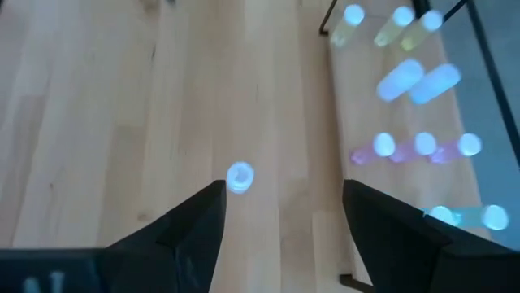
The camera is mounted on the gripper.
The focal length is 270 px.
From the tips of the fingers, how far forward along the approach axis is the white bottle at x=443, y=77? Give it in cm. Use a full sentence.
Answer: The forward offset of the white bottle at x=443, y=77 from the gripper's fingertips along the gripper's pointing direction is 26.0 cm.
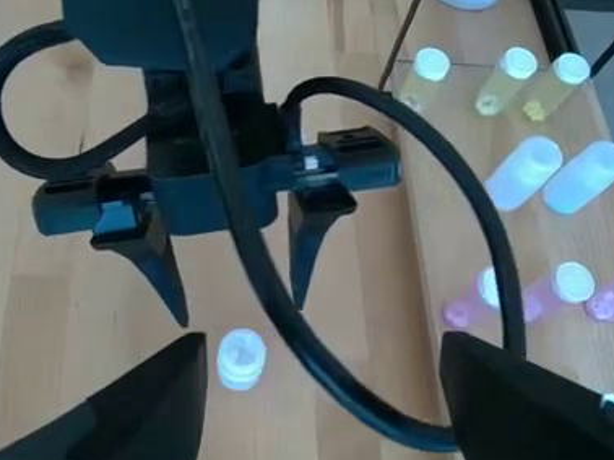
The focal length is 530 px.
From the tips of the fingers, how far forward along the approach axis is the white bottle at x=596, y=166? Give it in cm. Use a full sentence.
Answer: The forward offset of the white bottle at x=596, y=166 from the gripper's fingertips along the gripper's pointing direction is 29.5 cm.
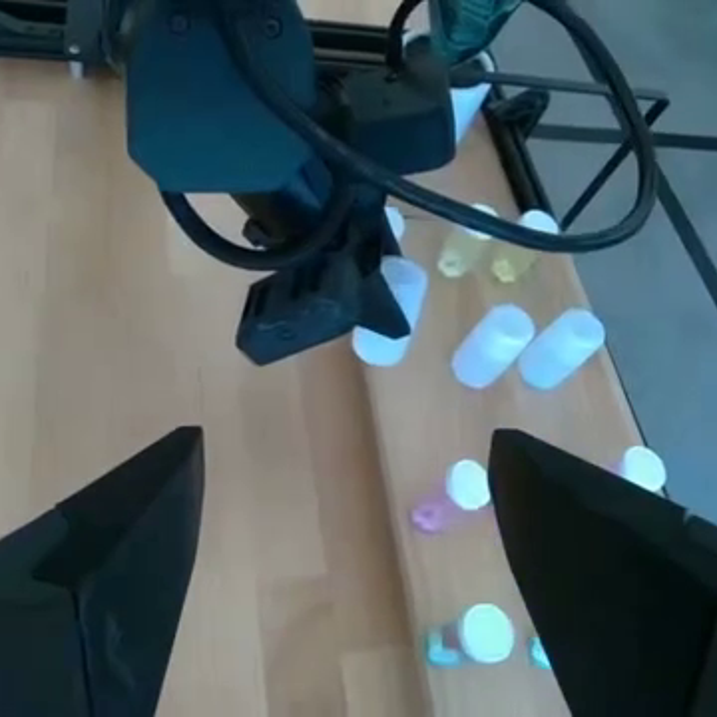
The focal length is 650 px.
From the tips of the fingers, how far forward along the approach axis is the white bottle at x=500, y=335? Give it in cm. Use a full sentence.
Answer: The forward offset of the white bottle at x=500, y=335 from the gripper's fingertips along the gripper's pointing direction is 29.4 cm.
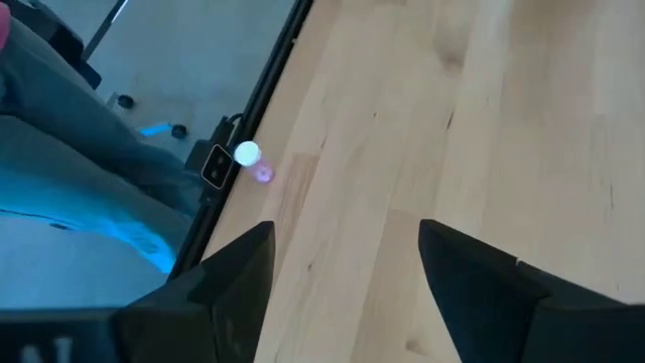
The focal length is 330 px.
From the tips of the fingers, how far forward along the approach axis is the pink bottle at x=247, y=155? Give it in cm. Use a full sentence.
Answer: The forward offset of the pink bottle at x=247, y=155 from the gripper's fingertips along the gripper's pointing direction is 24.0 cm.
